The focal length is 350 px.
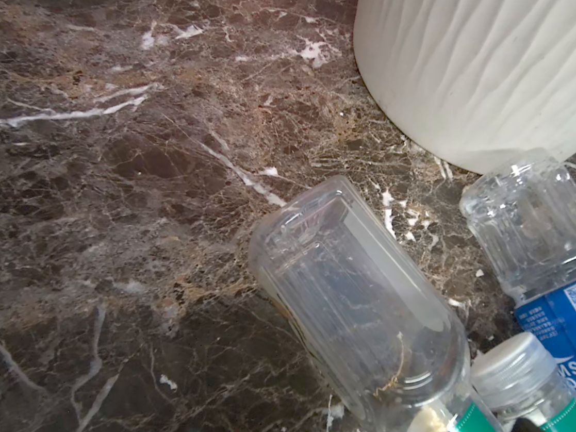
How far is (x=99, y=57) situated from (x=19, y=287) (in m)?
0.148

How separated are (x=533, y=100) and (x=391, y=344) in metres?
0.154

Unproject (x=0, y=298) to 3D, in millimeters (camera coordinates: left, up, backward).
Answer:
(134, -38, -194)

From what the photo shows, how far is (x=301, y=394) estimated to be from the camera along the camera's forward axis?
0.177 meters

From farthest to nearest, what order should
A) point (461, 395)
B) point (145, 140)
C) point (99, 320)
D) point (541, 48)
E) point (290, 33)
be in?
1. point (290, 33)
2. point (145, 140)
3. point (99, 320)
4. point (541, 48)
5. point (461, 395)

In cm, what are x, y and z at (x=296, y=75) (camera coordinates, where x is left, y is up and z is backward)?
(-0.9, 9.9, -27.4)

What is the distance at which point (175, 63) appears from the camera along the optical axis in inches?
10.56

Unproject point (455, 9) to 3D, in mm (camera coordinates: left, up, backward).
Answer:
(-87, 100, -173)

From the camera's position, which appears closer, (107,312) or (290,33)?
(107,312)

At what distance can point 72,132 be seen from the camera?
0.238 metres

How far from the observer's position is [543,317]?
0.161 metres

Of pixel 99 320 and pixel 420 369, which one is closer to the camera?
pixel 420 369

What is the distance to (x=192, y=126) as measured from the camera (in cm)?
24.6

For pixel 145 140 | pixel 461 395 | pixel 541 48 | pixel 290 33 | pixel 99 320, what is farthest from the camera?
pixel 290 33

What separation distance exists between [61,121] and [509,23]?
25.5 centimetres

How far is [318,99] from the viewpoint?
0.265 metres

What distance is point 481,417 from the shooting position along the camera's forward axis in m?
0.132

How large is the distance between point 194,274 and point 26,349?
0.077 m

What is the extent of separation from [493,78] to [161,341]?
221mm

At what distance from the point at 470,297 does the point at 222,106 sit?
20.4 cm

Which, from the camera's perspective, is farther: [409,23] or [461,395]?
[409,23]

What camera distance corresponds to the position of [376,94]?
0.261m

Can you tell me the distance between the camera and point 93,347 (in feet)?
0.607
